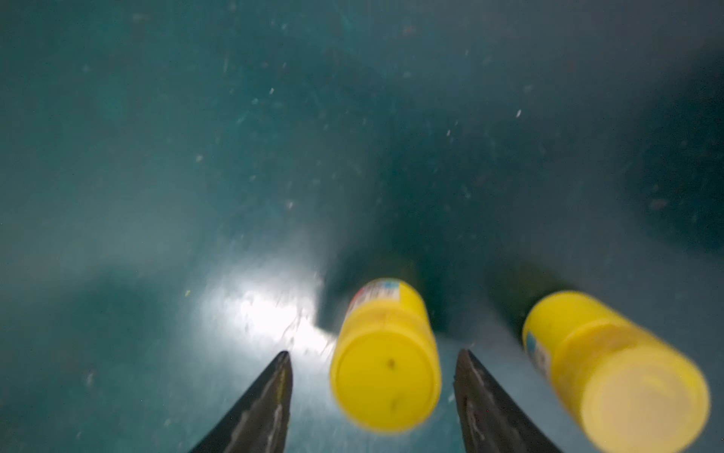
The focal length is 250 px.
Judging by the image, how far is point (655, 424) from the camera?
0.065m

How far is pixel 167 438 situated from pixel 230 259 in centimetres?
9.9

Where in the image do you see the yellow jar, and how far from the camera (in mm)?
(386,372), 71 mm

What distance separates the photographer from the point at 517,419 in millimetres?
65

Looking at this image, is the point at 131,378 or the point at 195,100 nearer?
the point at 195,100

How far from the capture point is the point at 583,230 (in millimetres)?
100

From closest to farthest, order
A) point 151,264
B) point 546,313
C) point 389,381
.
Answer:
point 389,381, point 546,313, point 151,264

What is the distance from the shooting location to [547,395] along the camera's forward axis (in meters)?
0.110

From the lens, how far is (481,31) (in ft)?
0.309

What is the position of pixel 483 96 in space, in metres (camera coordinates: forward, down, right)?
(0.097, -0.044, 0.044)

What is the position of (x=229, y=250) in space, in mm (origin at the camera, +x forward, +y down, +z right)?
(115, 12, -63)

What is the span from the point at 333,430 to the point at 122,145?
0.511 ft

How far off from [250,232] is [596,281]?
5.71 inches

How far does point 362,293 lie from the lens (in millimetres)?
101

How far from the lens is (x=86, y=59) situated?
0.108 m

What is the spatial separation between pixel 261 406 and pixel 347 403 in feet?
0.100

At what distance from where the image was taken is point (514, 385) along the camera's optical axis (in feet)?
0.364

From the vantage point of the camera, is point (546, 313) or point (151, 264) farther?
point (151, 264)
